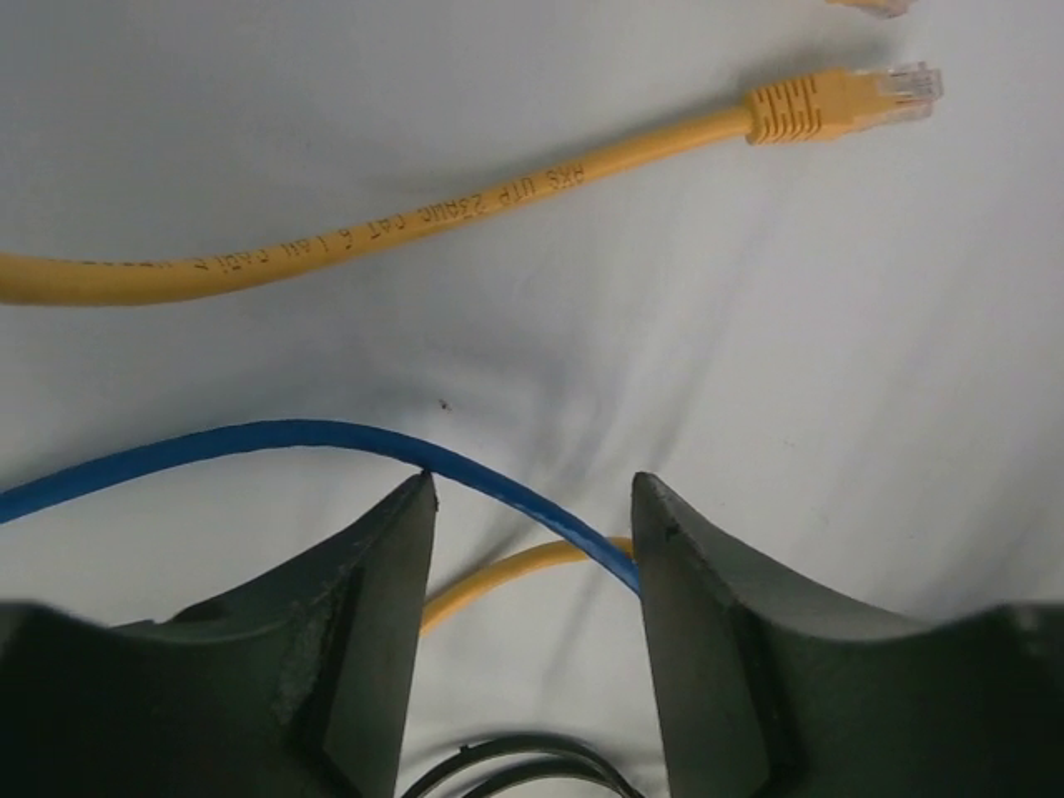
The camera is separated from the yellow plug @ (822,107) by 14 centimeters.
